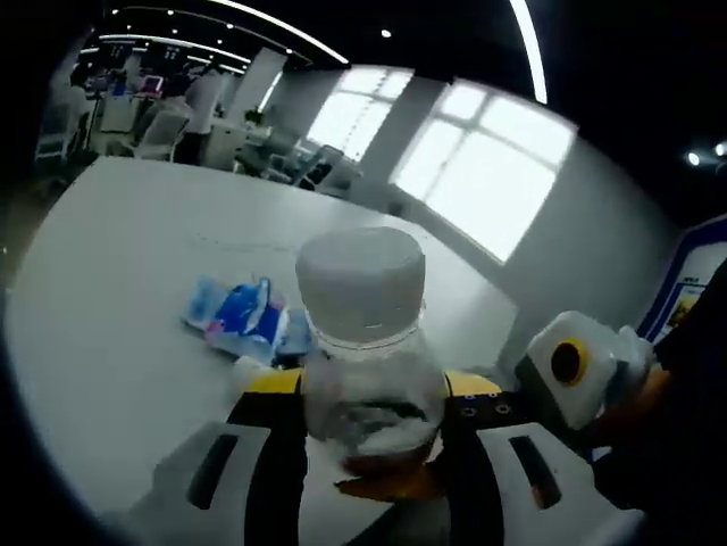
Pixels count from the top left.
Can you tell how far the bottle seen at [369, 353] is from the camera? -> 0.07 metres.
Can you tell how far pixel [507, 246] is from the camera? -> 2.07 metres.
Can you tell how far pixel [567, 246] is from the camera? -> 1.64 metres.
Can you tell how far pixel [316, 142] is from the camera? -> 3.84 metres.
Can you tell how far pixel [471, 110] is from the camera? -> 2.17 metres.
